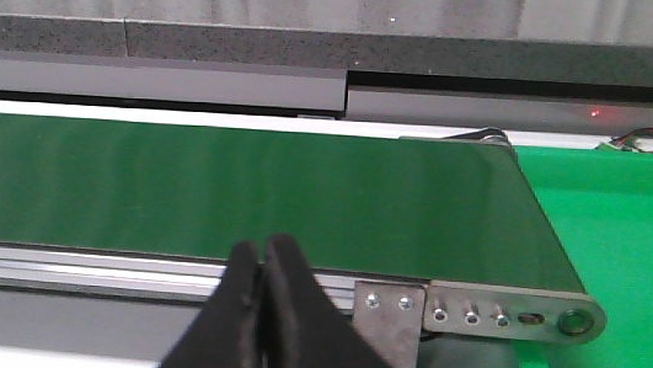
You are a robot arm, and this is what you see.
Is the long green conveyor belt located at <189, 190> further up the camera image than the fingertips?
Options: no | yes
yes
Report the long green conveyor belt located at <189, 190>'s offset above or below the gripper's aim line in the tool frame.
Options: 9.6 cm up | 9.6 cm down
9.6 cm down
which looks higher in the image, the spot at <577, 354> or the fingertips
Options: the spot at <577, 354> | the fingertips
the fingertips
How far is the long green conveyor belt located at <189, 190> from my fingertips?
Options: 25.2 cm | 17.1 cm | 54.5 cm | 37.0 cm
25.2 cm
